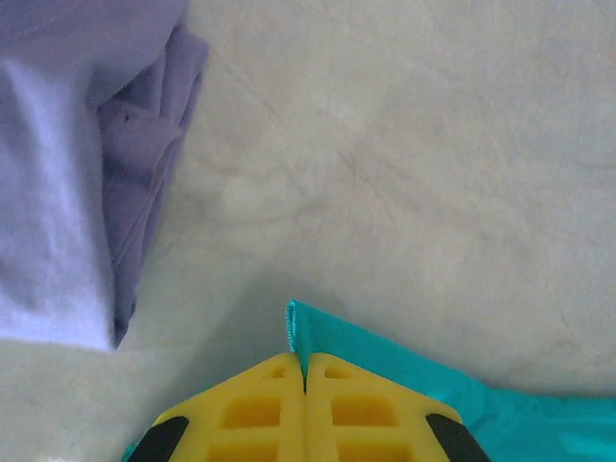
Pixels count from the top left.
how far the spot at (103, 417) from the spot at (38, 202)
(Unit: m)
I'd say 0.113m.
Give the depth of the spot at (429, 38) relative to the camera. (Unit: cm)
The spot at (429, 38) sits about 21.4cm away.
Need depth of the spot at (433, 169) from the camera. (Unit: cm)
It's roughly 21.9cm from the lens.
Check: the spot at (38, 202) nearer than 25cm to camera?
yes
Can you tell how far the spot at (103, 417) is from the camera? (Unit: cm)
Looks like 17.8cm.
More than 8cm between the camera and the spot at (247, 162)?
yes
